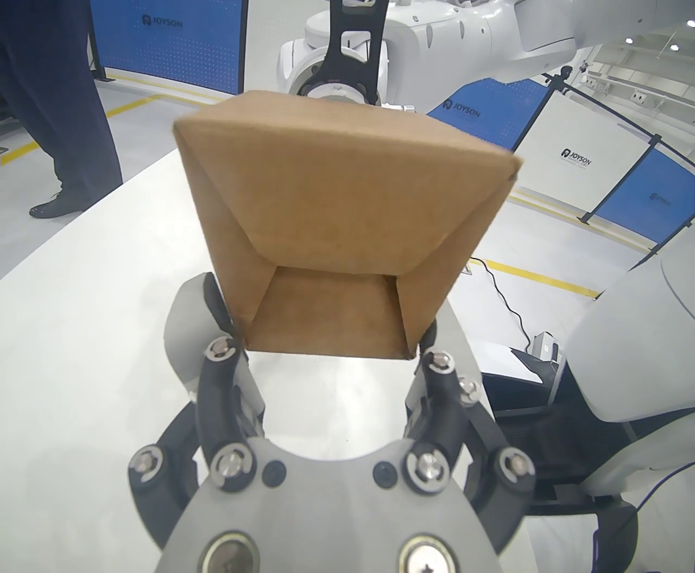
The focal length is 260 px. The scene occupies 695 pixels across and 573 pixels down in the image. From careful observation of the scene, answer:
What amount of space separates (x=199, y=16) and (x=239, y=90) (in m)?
0.656

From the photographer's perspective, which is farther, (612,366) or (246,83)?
(246,83)

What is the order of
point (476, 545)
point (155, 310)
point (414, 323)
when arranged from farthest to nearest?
1. point (155, 310)
2. point (414, 323)
3. point (476, 545)

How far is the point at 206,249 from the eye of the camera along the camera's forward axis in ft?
1.222

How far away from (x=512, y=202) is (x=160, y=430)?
3.624 metres

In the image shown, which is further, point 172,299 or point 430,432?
point 172,299

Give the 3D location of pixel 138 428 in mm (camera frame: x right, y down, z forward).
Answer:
(-162, 115, 208)

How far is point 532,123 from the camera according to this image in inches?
100.11

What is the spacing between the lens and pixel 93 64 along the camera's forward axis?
2.371m

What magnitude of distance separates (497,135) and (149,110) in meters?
3.428

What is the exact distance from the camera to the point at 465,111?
2.552m

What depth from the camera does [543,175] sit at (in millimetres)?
2917

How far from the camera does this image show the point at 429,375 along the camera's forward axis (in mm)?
87

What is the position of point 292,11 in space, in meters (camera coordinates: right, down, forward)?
(-0.335, -2.406, 2.065)

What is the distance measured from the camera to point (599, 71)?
2.274m

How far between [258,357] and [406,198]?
0.263 m

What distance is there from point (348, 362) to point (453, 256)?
25.5 cm

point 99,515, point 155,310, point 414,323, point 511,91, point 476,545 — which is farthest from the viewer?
point 511,91

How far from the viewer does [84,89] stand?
783mm

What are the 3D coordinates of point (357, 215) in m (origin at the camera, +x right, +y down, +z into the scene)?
(0.006, -0.020, 0.067)

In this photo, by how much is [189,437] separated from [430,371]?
3.19 inches

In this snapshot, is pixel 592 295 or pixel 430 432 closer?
pixel 430 432

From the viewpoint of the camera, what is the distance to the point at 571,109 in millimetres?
2389
